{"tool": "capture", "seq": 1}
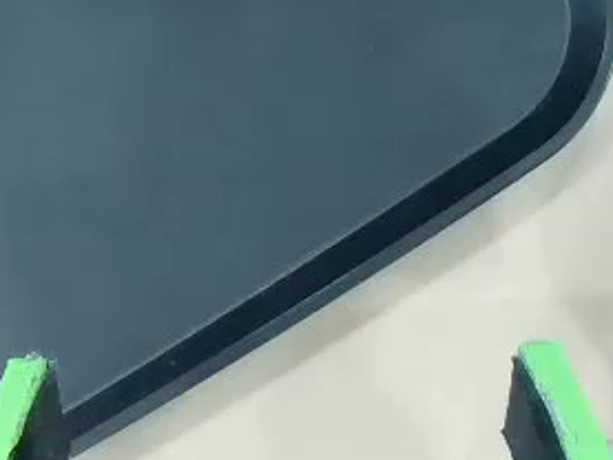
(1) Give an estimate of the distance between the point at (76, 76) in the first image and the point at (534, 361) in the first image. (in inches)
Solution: 7.5 inches.
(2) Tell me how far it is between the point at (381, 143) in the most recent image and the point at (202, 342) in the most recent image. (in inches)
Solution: 3.3 inches.
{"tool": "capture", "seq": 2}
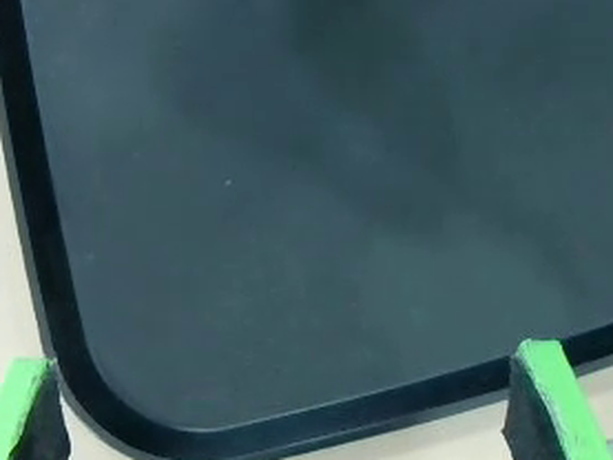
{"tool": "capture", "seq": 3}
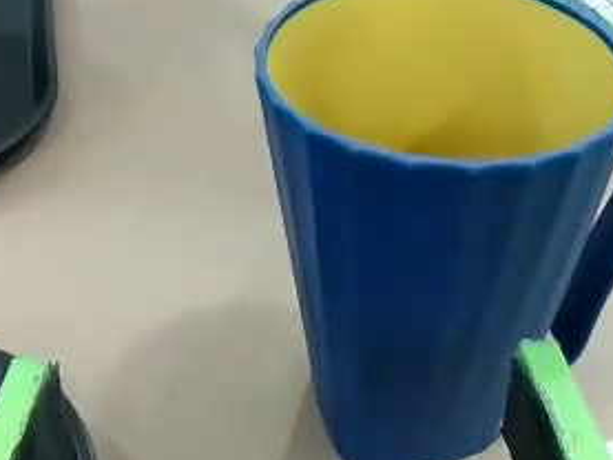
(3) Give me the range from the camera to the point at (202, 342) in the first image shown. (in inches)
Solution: 9.9 inches.
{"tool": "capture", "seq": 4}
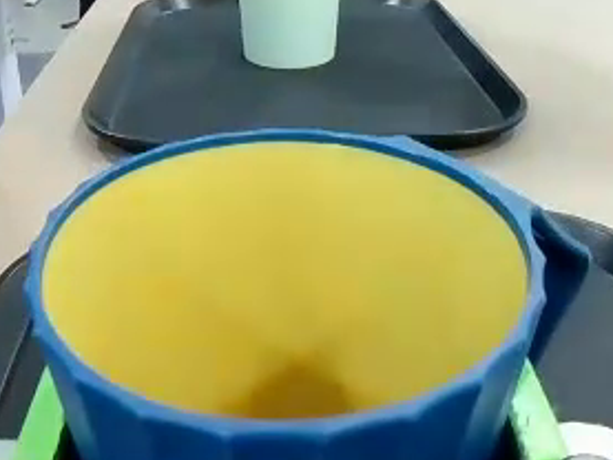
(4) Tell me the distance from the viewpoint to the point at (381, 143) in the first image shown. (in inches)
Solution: 9.9 inches.
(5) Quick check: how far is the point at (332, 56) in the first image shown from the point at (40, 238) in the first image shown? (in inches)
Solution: 4.5 inches.
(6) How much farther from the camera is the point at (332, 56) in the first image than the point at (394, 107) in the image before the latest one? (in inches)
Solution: 2.2 inches.
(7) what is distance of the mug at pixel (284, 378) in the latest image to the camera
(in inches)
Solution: 6.4 inches.
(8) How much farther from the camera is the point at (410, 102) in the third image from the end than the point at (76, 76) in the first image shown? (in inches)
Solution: 2.0 inches.
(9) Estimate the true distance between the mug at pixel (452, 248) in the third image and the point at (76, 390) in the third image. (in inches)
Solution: 5.7 inches.
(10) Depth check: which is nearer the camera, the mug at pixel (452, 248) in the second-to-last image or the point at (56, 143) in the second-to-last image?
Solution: The mug at pixel (452, 248) in the second-to-last image.
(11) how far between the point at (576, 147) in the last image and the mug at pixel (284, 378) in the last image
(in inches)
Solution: 13.0 inches.
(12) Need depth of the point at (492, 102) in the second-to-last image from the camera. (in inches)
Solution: 7.5 inches.
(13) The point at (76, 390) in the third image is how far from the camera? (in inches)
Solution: 9.4 inches.
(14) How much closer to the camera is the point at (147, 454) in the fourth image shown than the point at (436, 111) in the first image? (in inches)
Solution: 6.3 inches.
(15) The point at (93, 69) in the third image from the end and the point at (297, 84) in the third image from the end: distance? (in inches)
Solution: 3.3 inches.
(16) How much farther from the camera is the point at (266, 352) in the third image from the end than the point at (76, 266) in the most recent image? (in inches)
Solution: 7.2 inches.
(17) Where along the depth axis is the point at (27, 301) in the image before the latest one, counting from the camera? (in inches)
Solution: 10.4 inches.
